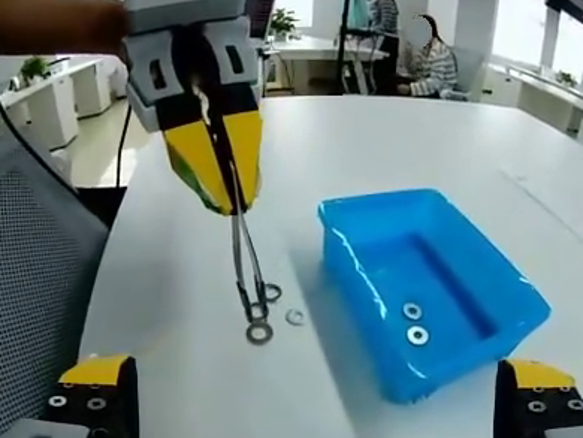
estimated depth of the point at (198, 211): 34.4 centimeters.
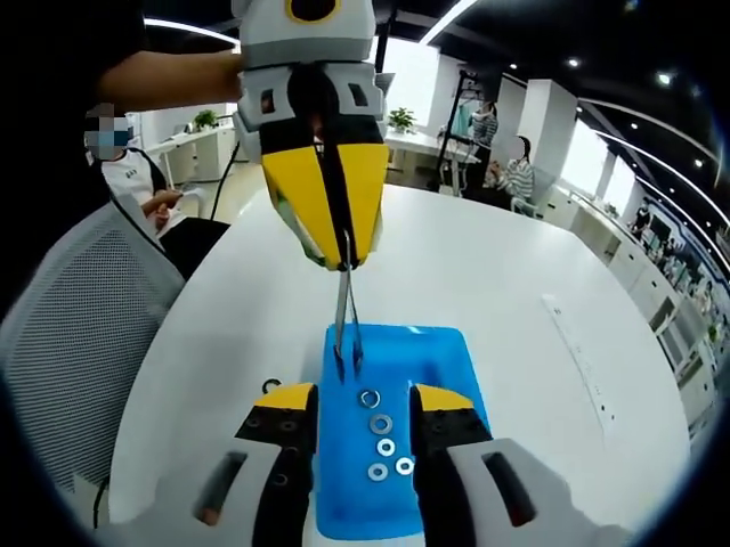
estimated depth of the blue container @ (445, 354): 21.6 centimeters.
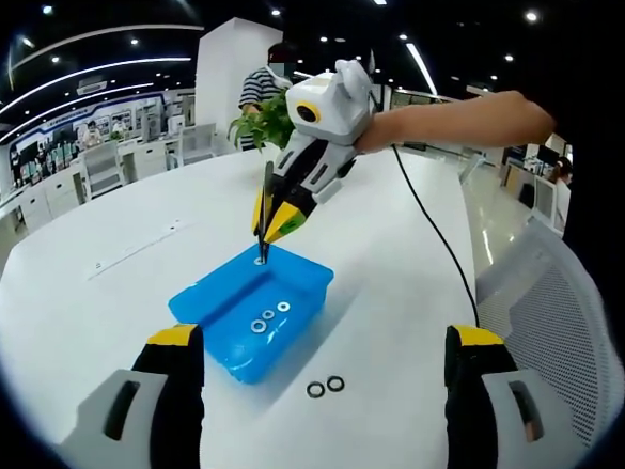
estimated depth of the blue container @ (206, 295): 24.9 centimeters.
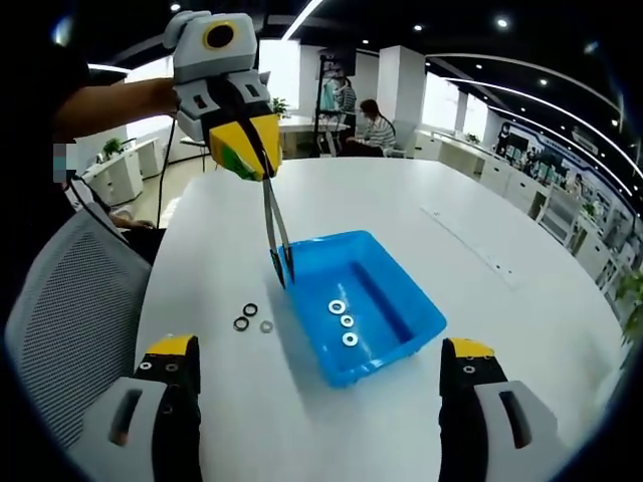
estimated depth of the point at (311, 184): 54.3 centimeters.
